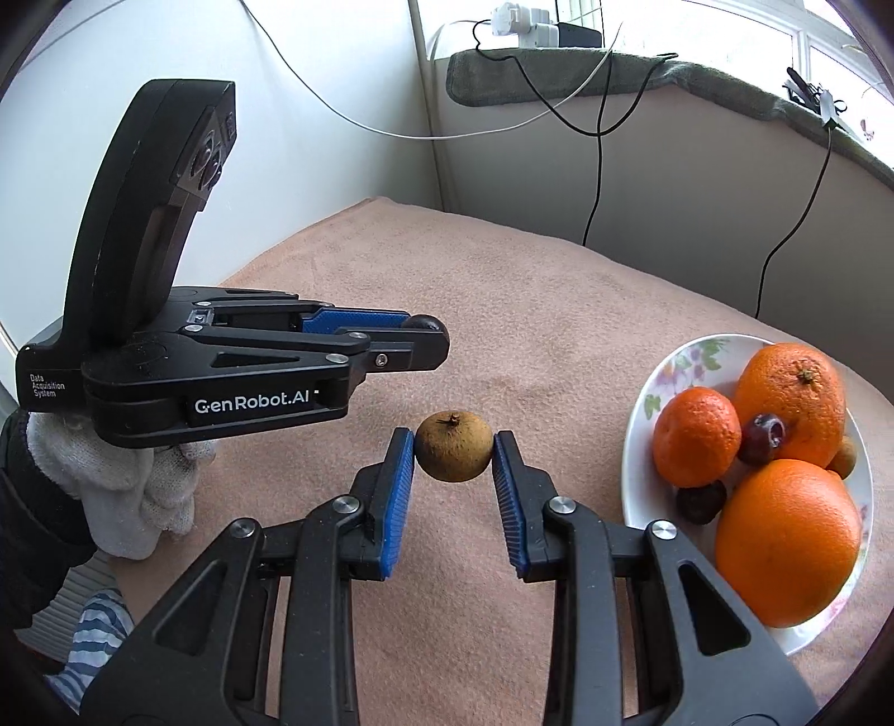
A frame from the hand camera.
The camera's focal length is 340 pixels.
**Question:** To centre the white floral plate near (712, 361) by extending the frame, which side should I extend, left or right?
**Answer:** Right.

**Question:** Swinging the camera right or left: which one points it more away from the white floral plate near (712, 361)?
**Answer:** Left.

